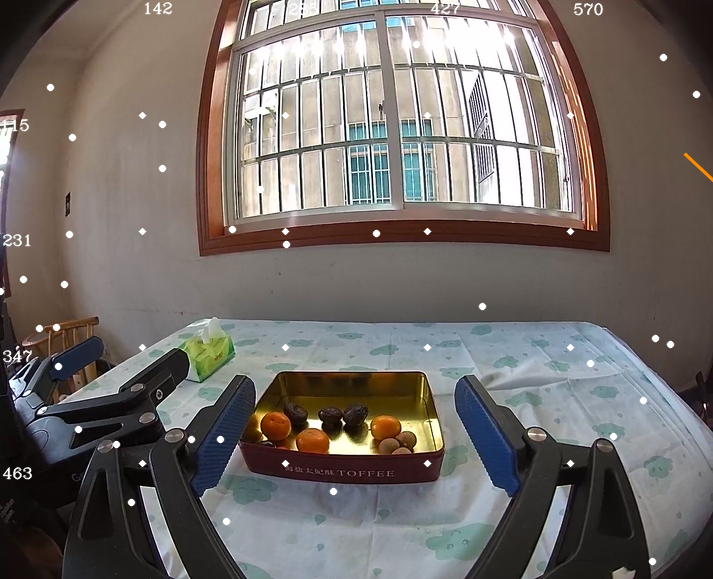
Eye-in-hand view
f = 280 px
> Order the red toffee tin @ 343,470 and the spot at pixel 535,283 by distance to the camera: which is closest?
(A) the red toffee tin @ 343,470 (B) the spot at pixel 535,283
A
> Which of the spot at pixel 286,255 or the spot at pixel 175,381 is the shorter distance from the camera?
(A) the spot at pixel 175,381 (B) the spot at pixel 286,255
A
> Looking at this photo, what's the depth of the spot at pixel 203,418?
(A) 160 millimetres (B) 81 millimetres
B
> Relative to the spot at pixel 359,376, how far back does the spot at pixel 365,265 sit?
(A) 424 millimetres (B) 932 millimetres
A
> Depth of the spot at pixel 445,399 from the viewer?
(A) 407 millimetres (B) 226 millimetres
A
